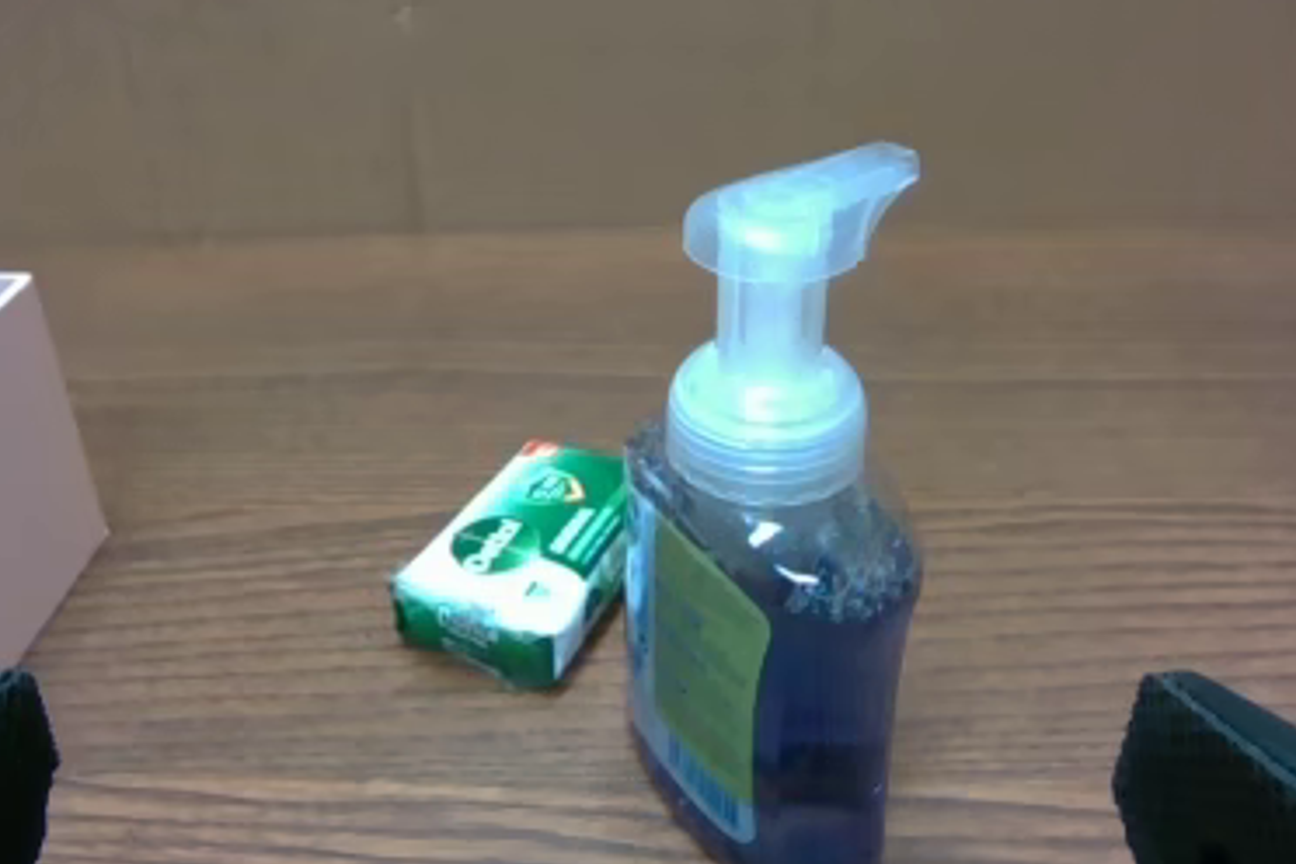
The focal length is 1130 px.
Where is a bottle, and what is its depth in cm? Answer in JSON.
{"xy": [768, 559], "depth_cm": 22.8}
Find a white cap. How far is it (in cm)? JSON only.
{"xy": [768, 395], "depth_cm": 22.7}
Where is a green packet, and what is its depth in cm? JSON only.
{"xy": [513, 580], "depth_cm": 33.5}
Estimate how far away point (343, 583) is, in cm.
37.7
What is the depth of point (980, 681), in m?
0.33
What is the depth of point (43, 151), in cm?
62.2
